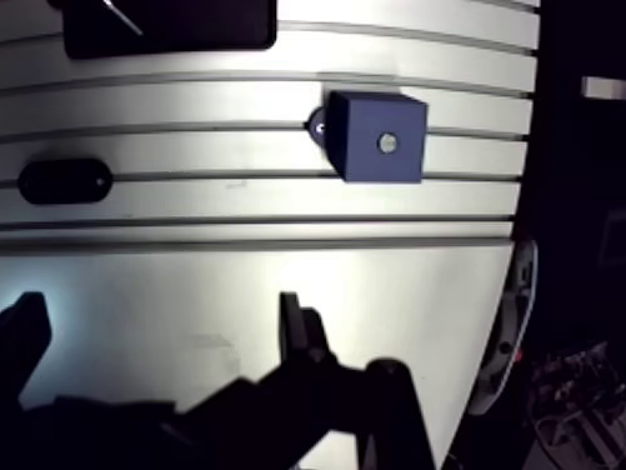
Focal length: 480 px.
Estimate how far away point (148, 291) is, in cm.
51.9
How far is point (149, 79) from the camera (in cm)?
43.9
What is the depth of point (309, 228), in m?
0.512
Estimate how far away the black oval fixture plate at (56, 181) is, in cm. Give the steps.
Actual size ~ 4.4 cm
Edges: (64, 160), (66, 203)
Size in the image = sqrt((66 - 64)**2 + (203 - 160)**2) = 43 px
Depth = focal length * actual size / size in the image = 480 * 4.4 / 43 = 49.1 cm
